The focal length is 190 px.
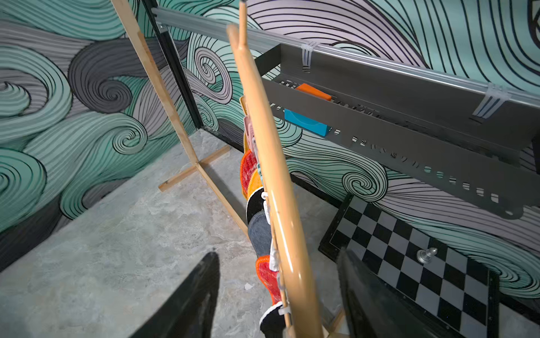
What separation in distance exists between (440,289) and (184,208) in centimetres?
70.0

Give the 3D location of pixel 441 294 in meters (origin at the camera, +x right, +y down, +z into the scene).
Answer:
(0.362, 0.257, 0.410)

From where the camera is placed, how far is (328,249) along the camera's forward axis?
0.48 meters

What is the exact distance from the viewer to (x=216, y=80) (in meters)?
0.64

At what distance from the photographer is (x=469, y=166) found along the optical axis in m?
0.20

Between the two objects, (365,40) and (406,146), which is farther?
(365,40)

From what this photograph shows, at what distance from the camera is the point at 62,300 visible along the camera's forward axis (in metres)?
0.46

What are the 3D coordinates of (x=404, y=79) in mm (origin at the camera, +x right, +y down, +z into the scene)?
(194, -123, 285)

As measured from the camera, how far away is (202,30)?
0.51 m

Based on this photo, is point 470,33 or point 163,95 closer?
point 470,33

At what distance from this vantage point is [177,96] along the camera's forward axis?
756mm

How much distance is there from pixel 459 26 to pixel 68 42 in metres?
0.81

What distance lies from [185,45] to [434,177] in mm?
744

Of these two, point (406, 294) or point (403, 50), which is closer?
point (403, 50)

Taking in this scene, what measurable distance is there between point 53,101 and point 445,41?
33.95 inches

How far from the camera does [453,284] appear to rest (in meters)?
0.42

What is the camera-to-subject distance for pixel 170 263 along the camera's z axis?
511 mm

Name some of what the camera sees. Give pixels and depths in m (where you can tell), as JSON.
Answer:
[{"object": "bow", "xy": [263, 146]}, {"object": "red insole", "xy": [264, 275]}, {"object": "checkerboard", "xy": [409, 248], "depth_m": 0.469}, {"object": "dark wall shelf", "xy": [379, 122], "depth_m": 0.221}]
